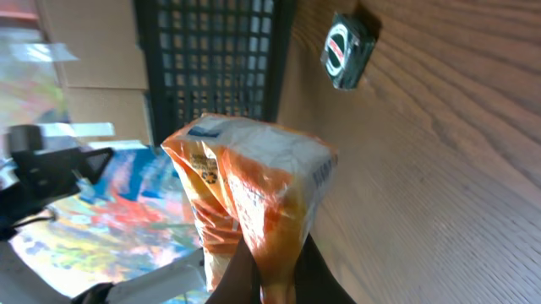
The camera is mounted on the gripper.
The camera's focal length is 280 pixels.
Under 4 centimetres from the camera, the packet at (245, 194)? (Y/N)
N

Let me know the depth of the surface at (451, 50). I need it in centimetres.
19.3 centimetres

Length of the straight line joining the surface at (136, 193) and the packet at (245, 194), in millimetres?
1189 millimetres

